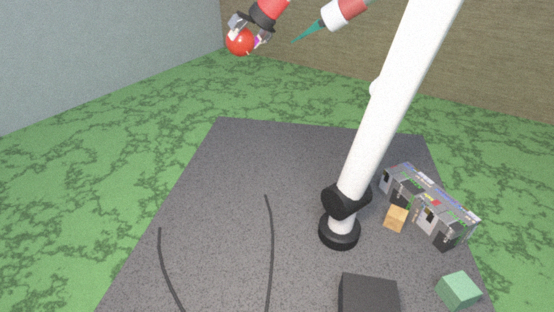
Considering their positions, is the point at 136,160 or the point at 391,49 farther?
the point at 136,160

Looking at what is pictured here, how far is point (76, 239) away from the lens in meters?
1.39

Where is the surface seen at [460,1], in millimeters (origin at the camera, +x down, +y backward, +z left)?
(-150, -282, -179)

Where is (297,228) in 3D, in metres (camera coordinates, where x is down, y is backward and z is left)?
(0.156, -0.629, -0.045)

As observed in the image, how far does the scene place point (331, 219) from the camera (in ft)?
1.87

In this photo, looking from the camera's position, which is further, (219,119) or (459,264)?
(219,119)

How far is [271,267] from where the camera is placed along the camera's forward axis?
548mm

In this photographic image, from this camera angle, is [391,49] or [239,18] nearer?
[391,49]

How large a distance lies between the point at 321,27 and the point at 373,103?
0.46m

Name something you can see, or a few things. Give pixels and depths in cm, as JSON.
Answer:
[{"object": "box", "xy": [428, 207], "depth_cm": 58.4}, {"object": "cube", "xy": [457, 291], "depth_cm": 47.7}, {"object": "block", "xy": [395, 218], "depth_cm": 60.6}]

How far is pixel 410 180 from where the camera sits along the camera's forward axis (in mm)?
645

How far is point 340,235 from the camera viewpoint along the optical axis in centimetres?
57.3

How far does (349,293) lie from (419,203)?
25.8 centimetres

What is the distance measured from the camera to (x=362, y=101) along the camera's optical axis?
8.273 feet

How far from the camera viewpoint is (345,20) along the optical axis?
75.9 centimetres

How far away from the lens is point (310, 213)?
66.1 centimetres

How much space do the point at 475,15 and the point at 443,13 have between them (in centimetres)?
245.9

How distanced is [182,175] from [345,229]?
1.439 feet
